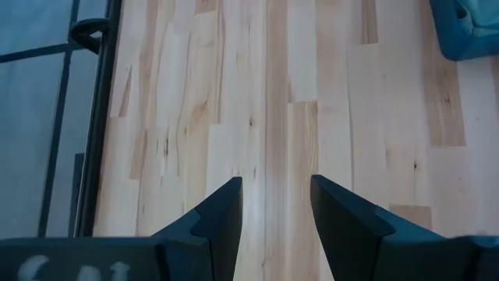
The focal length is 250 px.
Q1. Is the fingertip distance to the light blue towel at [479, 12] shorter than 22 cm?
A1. no

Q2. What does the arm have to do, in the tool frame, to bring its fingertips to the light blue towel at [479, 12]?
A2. 24.2 cm right, 9.6 cm up, 21.6 cm forward

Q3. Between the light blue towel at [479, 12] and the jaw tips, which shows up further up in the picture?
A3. the light blue towel at [479, 12]

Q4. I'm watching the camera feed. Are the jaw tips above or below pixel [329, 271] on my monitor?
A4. above

